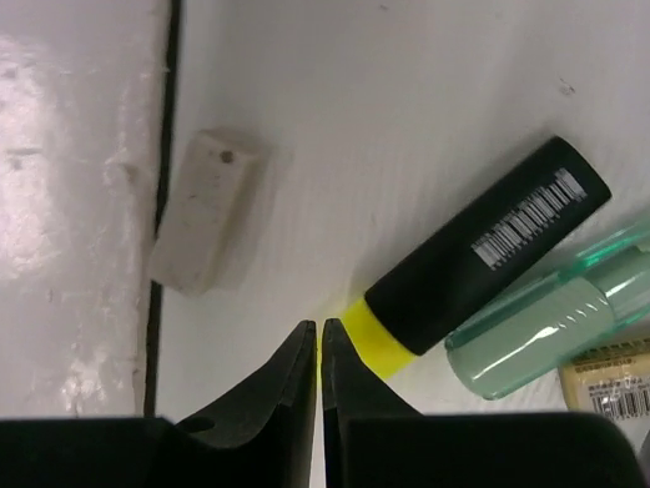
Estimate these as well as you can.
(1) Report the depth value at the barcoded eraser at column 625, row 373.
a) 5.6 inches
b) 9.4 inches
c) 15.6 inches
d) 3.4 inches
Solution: a) 5.6 inches
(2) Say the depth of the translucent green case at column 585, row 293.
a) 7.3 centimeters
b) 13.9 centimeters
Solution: b) 13.9 centimeters
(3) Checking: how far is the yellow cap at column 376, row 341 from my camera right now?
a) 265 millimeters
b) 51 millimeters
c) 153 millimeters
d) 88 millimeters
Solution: c) 153 millimeters
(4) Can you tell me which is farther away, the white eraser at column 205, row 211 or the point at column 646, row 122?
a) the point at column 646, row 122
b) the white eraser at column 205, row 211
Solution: b) the white eraser at column 205, row 211
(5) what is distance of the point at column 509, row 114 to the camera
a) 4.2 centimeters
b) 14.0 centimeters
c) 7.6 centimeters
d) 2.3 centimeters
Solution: b) 14.0 centimeters
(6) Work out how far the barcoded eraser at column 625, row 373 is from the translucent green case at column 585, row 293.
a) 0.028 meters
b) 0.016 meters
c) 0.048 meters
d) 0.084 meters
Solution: a) 0.028 meters
